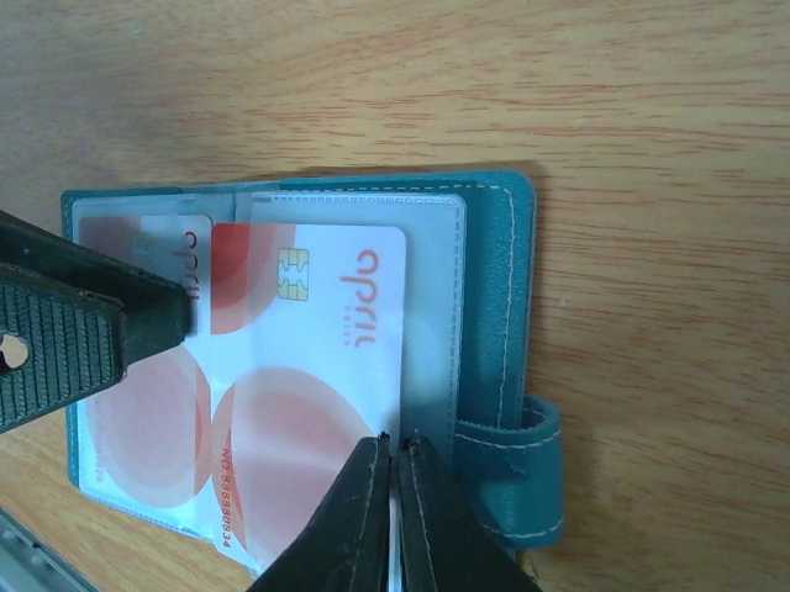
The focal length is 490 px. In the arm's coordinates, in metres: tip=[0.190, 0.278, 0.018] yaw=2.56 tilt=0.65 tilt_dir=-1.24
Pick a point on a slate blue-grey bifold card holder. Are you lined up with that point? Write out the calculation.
Slate blue-grey bifold card holder: pixel (506, 456)
Where the gripper would land if lowered straight down: (394, 464)
Error right in the picture ~ 0.021 m
Error up in the picture ~ 0.006 m
Picture right, in the arm's axes = (cos(yaw), sin(yaw)) = (cos(2.56), sin(2.56)) = (-0.836, 0.549)
Picture up, in the arm's axes = (-sin(yaw), cos(yaw)) = (-0.549, -0.836)
Move = error right * picture right + error up * picture up = 0.021 * (-0.836, 0.549) + 0.006 * (-0.549, -0.836) = (-0.021, 0.007) m
New position = tip + move = (0.190, 0.278) + (-0.021, 0.007) = (0.169, 0.285) m
Length of the move = sqrt((-0.021)**2 + 0.007**2) = 0.022 m
Lined up (within 0.02 m)? 0.022 >= 0.02, so no
